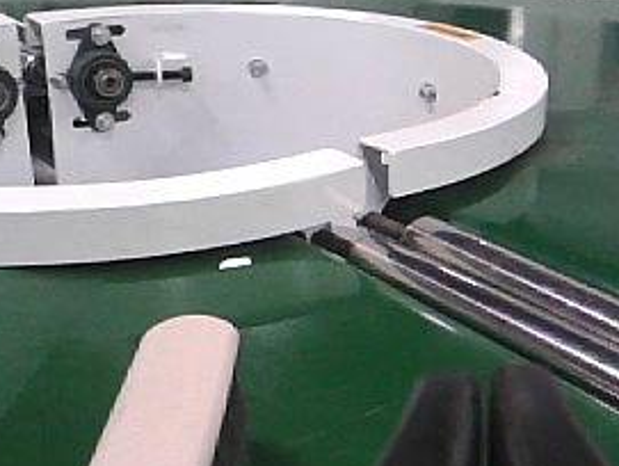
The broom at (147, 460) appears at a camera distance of 364 mm.
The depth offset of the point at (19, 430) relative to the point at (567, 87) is -534 mm.
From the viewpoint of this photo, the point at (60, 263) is 644 mm away.
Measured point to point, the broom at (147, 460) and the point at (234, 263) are 291 mm apart.
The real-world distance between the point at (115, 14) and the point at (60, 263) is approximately 558 mm.
